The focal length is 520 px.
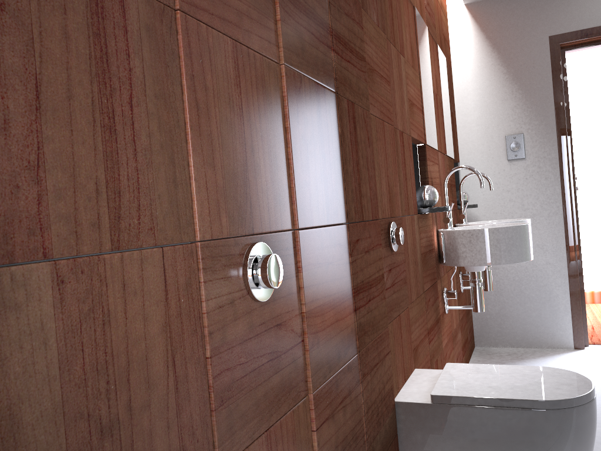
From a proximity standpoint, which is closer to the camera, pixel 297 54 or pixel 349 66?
pixel 297 54

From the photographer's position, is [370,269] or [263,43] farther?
[370,269]

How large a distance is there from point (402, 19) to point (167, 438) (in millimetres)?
1003

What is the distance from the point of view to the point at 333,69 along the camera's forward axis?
1.25 metres

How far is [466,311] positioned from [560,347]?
20cm

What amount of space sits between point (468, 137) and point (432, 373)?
542 millimetres

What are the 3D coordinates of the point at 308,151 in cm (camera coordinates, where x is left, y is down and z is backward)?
(-2, -15, -107)

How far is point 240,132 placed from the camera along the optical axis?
33.0 inches

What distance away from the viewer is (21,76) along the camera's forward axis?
48cm

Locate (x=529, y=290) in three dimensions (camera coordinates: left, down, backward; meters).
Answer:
(-0.49, 0.14, -1.11)

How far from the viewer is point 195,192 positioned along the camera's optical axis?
713 mm

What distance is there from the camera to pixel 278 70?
38.9 inches

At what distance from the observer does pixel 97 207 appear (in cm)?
55

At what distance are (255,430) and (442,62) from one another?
0.86 m

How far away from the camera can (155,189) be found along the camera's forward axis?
0.64m

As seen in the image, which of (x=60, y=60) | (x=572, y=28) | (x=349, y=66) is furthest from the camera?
(x=349, y=66)

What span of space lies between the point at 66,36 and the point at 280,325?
570mm

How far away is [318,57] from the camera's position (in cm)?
117

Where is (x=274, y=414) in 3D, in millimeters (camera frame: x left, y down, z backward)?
(43, 317, -872)

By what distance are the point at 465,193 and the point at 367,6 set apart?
1.62 feet

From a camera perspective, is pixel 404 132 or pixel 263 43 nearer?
pixel 263 43

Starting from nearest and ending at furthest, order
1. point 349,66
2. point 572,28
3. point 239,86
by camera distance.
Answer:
1. point 239,86
2. point 572,28
3. point 349,66

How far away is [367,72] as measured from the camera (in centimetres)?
123
